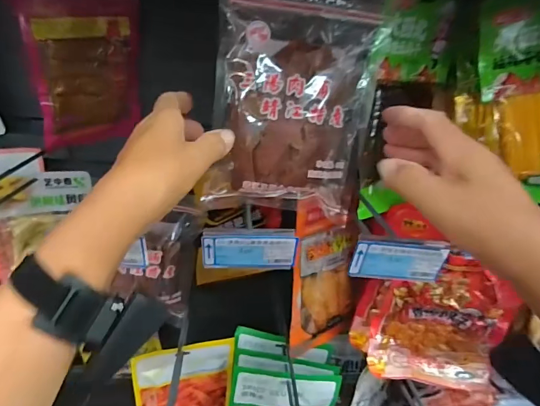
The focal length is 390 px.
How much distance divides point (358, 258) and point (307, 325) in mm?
255

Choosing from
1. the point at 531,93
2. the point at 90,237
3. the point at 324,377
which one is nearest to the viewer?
the point at 90,237

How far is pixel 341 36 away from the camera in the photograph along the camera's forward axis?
41.4 cm

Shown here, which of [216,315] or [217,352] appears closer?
[217,352]

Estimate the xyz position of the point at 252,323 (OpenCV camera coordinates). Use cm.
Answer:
(-3.5, 23.4, 75.2)

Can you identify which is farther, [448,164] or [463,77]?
[463,77]

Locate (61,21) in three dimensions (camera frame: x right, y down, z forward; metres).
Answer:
(-0.277, -0.240, 0.494)

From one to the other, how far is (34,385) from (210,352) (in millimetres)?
430

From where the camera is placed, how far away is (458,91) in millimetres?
564

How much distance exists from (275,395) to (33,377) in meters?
0.426

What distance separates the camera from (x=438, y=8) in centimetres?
49.3

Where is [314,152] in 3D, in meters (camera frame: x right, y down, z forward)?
(0.045, -0.053, 0.414)

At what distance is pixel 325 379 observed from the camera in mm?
584

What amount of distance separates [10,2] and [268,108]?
1.191 feet

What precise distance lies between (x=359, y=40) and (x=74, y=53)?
0.377m

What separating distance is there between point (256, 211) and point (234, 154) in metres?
0.289

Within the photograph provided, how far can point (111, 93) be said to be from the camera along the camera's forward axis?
1.872ft

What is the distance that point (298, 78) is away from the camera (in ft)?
1.289

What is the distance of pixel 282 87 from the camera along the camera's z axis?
39.1 cm

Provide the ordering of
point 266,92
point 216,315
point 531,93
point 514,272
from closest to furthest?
1. point 514,272
2. point 266,92
3. point 531,93
4. point 216,315

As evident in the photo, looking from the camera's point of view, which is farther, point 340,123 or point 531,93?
point 531,93

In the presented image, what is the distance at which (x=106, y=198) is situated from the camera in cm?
24.4

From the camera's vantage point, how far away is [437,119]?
319 millimetres
